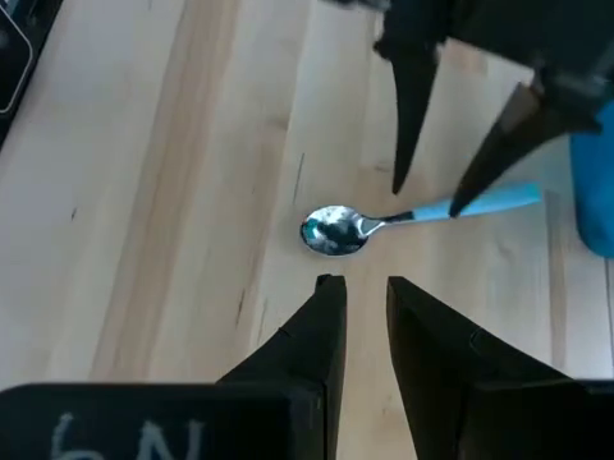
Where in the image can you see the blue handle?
(490, 202)

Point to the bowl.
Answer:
(337, 230)

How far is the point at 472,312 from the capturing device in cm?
23.8

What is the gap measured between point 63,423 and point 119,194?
20.5 centimetres

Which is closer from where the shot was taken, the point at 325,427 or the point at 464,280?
the point at 325,427

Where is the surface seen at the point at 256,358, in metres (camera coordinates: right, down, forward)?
(-0.008, 0.020, 0.065)

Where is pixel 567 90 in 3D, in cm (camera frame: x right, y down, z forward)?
(10.7, -5.7, 16.2)

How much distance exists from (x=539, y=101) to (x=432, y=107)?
113mm

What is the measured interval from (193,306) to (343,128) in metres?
0.14

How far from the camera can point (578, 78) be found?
161 mm

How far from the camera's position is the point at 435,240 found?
0.25 meters

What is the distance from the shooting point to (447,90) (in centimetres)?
27.9

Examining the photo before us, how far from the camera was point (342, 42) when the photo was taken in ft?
0.90

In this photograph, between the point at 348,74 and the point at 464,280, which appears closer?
the point at 464,280

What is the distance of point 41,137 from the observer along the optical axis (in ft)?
0.74

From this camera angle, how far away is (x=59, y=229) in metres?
0.21

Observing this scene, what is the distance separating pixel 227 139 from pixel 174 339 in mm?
112

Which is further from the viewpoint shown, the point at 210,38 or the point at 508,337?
the point at 210,38

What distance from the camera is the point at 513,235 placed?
0.26 metres
